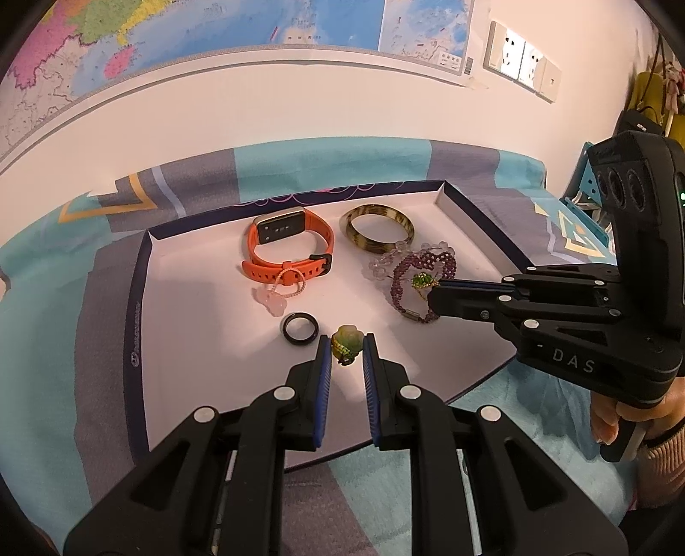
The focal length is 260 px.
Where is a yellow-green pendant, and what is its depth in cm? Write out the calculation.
Pixel: (346, 345)
Edge pixels: (334, 333), (358, 354)
Size in the image = √((358 - 334)² + (354 - 333)²) = 32 px
True size ≈ 1.5 cm
Depth = focal length · true size / size in the image = 260 · 1.5 / 32 = 12.2 cm
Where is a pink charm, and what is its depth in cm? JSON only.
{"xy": [274, 302], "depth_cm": 16.6}
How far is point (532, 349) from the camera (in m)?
0.087
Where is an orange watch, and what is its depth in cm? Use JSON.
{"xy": [287, 248], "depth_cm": 20.5}
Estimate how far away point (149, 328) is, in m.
0.133
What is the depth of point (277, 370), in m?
0.141
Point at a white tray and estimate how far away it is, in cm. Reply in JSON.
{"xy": [180, 300], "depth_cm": 16.1}
